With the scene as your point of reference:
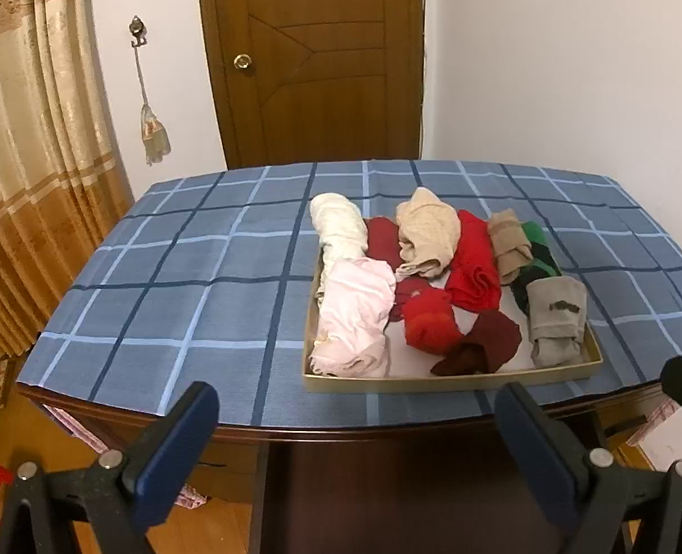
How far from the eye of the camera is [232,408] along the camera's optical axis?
298 millimetres

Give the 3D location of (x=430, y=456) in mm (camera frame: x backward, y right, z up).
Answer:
(-387, 113, -228)

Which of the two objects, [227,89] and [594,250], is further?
[227,89]

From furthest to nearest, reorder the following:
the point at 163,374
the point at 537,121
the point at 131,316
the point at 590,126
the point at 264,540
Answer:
the point at 537,121
the point at 590,126
the point at 131,316
the point at 163,374
the point at 264,540

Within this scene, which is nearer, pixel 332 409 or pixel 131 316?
pixel 332 409

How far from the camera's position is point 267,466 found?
0.318 meters

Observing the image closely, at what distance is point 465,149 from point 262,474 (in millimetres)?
1416

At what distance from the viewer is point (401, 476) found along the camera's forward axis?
36.9cm

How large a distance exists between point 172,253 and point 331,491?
41.3 cm

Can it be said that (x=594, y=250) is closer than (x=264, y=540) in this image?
No

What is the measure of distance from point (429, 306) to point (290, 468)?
10.49 inches

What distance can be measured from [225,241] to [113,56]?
1.063 metres

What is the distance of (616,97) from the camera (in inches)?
23.17

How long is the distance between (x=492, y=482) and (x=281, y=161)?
1.352 metres

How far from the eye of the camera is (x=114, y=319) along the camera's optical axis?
1.299 feet

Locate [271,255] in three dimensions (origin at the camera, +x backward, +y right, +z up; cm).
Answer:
(-47.0, -9.7, 2.9)

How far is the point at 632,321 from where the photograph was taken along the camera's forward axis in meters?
0.330

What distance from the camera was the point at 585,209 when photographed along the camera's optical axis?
21.34 inches

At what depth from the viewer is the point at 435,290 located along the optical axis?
0.347 metres

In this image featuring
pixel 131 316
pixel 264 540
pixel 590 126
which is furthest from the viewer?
pixel 590 126

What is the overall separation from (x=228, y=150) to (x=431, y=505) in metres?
1.351

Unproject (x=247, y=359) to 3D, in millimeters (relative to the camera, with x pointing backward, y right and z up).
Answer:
(-343, -98, -85)

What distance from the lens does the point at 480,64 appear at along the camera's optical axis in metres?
1.057
